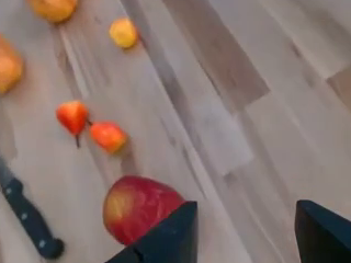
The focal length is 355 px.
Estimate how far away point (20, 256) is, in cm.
34.4
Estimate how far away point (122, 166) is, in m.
0.348
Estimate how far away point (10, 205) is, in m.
0.357
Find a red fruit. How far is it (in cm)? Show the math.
Position in the image: (136, 206)
Endpoints: (106, 227), (161, 183)
Apparent span = √((161 - 106)² + (227 - 183)²) = 70 px
Physical span ≈ 5.2 cm
Distance = focal length · physical span / apparent span = 355 · 5.2 / 70 = 26.4 cm
